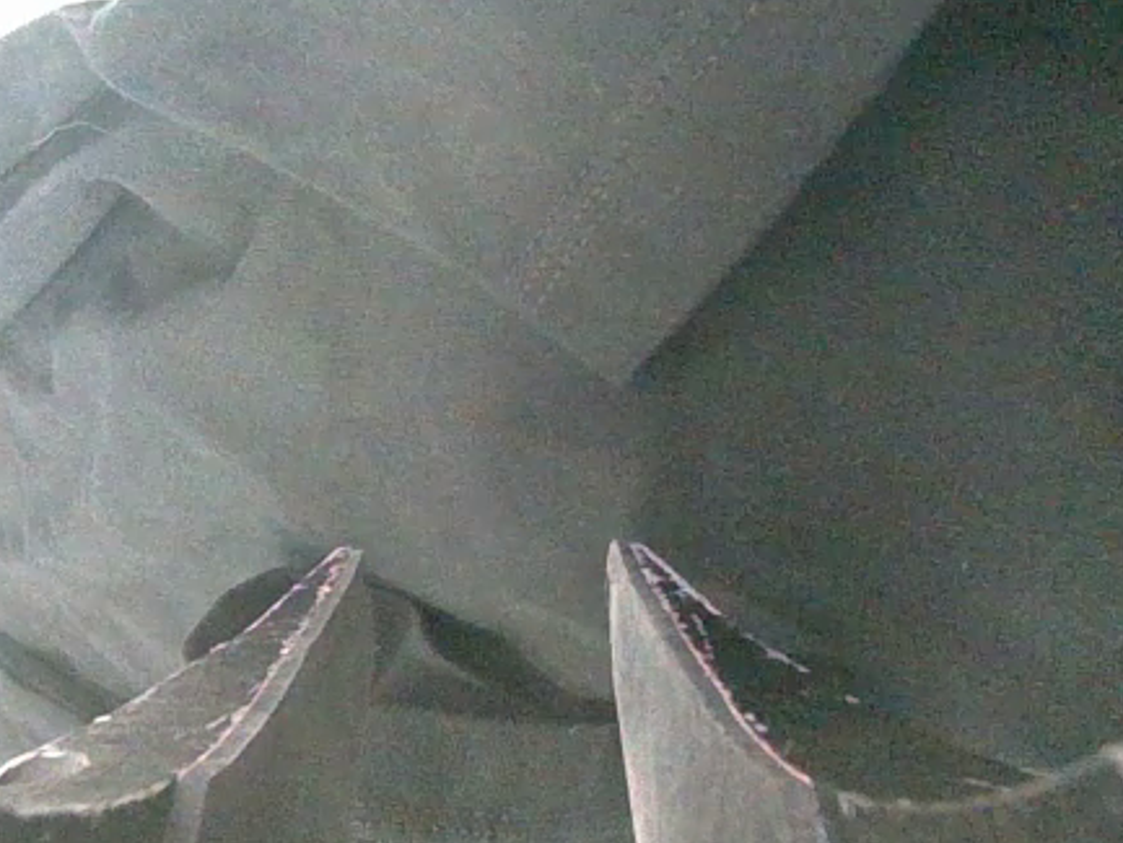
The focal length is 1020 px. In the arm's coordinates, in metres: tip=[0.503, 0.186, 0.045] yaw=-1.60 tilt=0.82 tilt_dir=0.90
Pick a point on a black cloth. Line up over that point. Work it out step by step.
Black cloth: at (315, 245)
Spot straight below the gripper: (578, 511)
Gap right in the picture ~ -0.055 m
Gap up in the picture ~ 0.036 m
Picture right, in the arm's axes = (cos(yaw), sin(yaw)) = (cos(-1.60), sin(-1.60)) = (-0.029, -1.000)
Picture up, in the arm's axes = (-sin(yaw), cos(yaw)) = (1.000, -0.029)
Move = gap right * picture right + gap up * picture up = -0.055 * (-0.029, -1.000) + 0.036 * (1.000, -0.029) = (0.038, 0.054) m
New position = tip + move = (0.503, 0.186) + (0.038, 0.054) = (0.541, 0.240) m
Length of the move = sqrt(0.038**2 + 0.054**2) = 0.066 m
Lined up before the move (within 0.02 m)? 0.066 >= 0.02, so no
